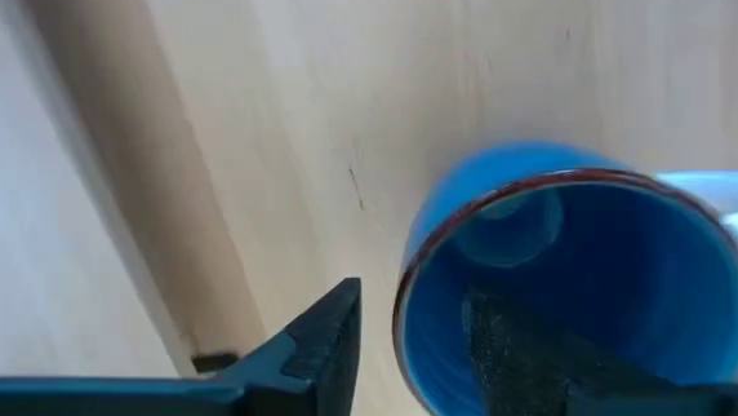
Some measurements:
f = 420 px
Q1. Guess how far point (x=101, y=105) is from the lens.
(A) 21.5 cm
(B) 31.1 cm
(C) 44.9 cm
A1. A

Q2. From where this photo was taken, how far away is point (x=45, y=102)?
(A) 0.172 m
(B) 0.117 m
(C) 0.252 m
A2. A

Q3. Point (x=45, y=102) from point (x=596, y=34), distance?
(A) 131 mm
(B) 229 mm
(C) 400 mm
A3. B

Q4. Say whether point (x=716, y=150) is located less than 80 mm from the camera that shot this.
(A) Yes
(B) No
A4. B

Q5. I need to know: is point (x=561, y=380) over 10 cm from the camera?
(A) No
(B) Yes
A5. A

